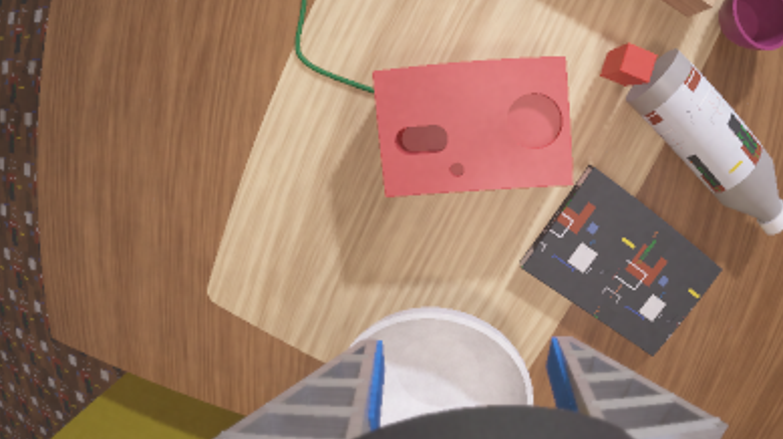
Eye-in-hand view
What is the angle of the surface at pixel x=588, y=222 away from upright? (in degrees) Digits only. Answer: 90
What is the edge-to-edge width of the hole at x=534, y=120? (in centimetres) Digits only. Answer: 4
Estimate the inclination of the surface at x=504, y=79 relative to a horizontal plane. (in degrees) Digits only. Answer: 0
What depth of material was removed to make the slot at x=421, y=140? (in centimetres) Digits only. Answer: 3
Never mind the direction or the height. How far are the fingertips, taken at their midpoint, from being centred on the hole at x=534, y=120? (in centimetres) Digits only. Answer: 7
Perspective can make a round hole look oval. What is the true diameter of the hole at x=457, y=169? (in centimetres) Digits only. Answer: 1
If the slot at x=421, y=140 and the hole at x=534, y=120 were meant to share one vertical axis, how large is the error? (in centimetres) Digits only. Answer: 8
